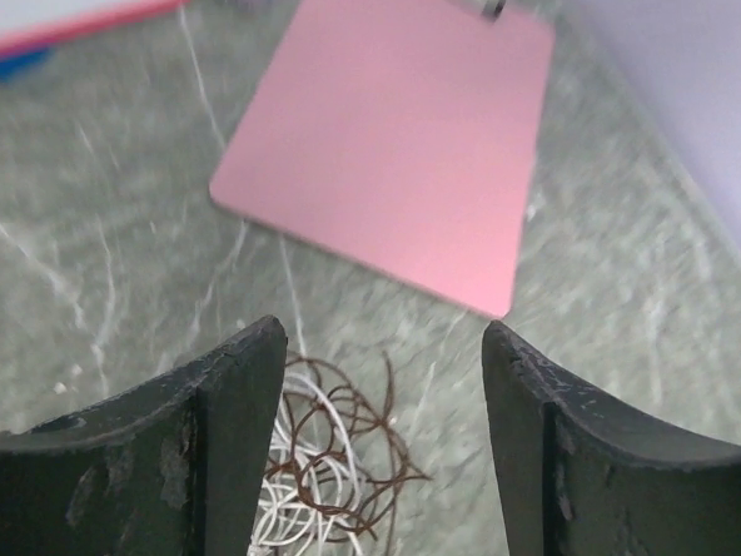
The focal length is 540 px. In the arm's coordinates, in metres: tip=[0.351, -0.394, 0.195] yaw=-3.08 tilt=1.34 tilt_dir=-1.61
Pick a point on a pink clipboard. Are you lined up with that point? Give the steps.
Pink clipboard: pixel (377, 162)
Going straight down, the gripper lands at: (263, 420)
Gap right in the picture ≈ 0.058 m
Gap up in the picture ≈ 0.183 m
Picture right, in the arm's axes = (cos(yaw), sin(yaw)) = (cos(-3.08), sin(-3.08)) = (-0.998, -0.062)
Picture up, in the arm's axes = (-sin(yaw), cos(yaw)) = (0.062, -0.998)
Move = gap right * picture right + gap up * picture up = 0.058 * (-0.998, -0.062) + 0.183 * (0.062, -0.998) = (-0.047, -0.186) m
Target = tip + move = (0.351, -0.394) + (-0.047, -0.186) = (0.304, -0.580) m
Length of the move = sqrt((-0.047)^2 + (-0.186)^2) = 0.192 m
Lined up (within 0.02 m)? 0.192 >= 0.02, so no
